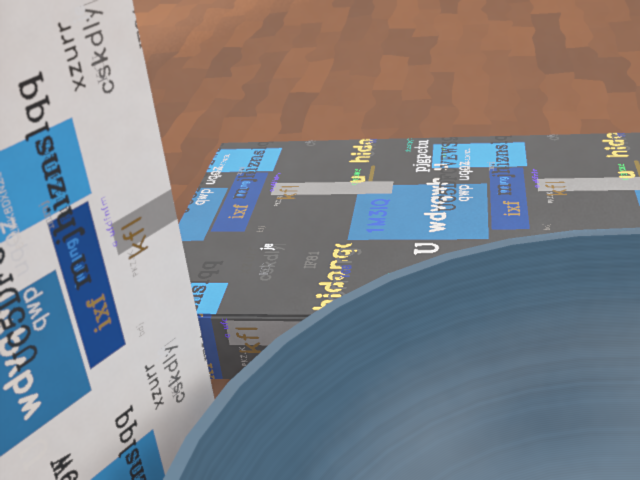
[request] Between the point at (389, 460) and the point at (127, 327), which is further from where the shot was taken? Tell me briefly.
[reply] the point at (389, 460)
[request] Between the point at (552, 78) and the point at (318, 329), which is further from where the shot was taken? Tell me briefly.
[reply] the point at (552, 78)
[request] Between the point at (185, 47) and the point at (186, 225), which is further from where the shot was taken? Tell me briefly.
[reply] the point at (185, 47)
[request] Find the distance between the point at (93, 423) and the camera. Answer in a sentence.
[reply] The camera is 17.2 cm from the point at (93, 423).
